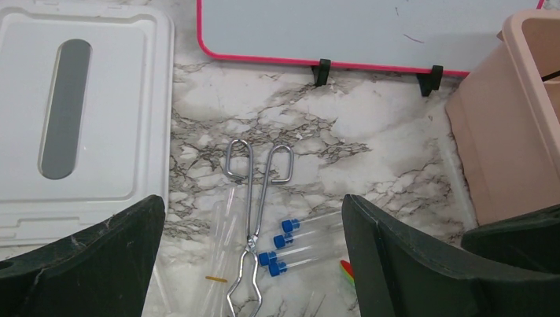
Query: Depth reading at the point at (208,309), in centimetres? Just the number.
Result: 33.0
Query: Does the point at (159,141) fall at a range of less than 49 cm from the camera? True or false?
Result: True.
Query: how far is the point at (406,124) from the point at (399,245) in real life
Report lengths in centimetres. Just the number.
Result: 38.6
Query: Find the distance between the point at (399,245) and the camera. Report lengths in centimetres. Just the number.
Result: 9.0
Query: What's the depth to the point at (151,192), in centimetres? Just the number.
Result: 34.7
